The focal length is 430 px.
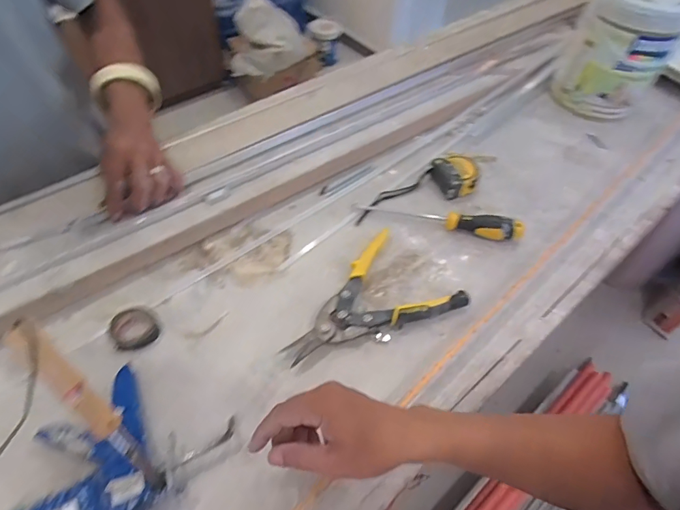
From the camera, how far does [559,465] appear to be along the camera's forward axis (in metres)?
0.355

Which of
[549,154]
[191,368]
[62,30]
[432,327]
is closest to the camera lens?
[191,368]

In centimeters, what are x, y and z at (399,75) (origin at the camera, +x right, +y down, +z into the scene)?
(11.9, -35.9, 85.9)

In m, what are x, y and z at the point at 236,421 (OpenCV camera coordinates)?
(-0.110, 0.177, 0.457)

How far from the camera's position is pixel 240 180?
612mm

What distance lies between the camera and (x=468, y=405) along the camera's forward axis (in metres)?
0.484

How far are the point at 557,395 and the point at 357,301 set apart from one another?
99.3 cm

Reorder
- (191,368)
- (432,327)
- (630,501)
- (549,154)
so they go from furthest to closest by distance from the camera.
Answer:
(549,154)
(432,327)
(191,368)
(630,501)

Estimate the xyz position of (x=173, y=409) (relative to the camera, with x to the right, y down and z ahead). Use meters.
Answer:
(-0.177, 0.165, 0.458)

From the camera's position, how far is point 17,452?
431 mm

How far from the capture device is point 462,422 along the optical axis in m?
0.374

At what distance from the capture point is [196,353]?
0.498 metres

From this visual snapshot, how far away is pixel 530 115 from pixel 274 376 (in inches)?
25.81

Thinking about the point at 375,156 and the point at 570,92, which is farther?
the point at 570,92

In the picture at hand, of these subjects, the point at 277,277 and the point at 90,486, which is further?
the point at 277,277

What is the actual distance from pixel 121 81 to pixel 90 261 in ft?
0.868

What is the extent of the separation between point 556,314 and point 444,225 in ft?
0.630

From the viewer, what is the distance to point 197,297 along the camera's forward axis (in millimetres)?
546

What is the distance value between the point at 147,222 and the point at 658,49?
83.7 centimetres

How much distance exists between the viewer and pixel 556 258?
1.943ft

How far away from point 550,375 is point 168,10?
1976mm

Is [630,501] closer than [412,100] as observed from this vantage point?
Yes

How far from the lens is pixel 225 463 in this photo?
0.431 m
